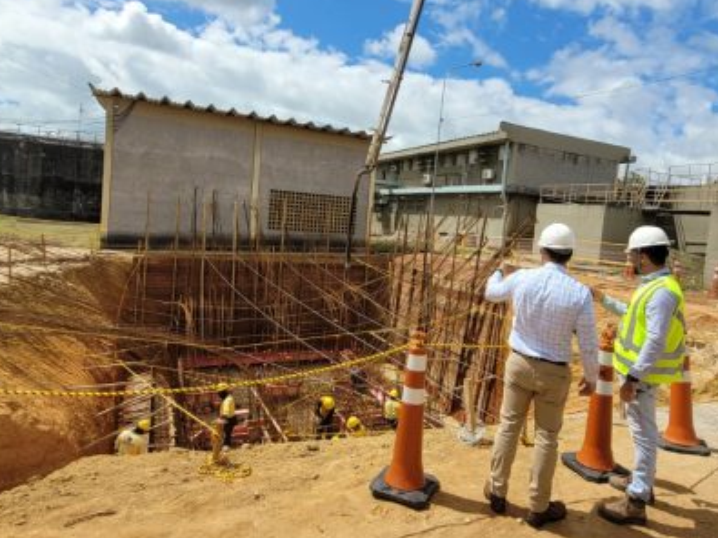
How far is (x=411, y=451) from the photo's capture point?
3.46 metres

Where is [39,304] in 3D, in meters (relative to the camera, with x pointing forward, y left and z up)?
(8.80, 5.17, -0.55)

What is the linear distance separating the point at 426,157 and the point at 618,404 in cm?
3389

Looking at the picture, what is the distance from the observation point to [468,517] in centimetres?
325

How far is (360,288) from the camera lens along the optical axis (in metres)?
14.7

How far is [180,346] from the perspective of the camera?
39.5ft

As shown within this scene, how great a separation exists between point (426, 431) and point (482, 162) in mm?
28572

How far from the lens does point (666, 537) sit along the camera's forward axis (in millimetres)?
3139

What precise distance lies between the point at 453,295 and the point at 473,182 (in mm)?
21956

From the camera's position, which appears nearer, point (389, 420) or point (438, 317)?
point (389, 420)

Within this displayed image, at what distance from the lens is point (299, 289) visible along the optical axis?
46.9 feet

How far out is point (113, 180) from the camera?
1330cm

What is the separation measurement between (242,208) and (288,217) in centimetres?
146

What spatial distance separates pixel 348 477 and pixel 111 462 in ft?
6.91

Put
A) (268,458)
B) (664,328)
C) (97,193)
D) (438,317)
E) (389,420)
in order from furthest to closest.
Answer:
1. (97,193)
2. (438,317)
3. (389,420)
4. (268,458)
5. (664,328)

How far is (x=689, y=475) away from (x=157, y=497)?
3806mm

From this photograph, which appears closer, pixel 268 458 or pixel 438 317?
pixel 268 458

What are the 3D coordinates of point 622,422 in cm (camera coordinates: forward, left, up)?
(524, -259, -150)

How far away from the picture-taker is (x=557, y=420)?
3.10 m

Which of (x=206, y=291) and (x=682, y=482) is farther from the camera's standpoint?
(x=206, y=291)

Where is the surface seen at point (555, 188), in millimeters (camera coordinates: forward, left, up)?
(27722, -10384, 4315)

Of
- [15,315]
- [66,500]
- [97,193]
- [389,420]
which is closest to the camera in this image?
[66,500]

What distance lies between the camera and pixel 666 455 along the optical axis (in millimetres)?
4381
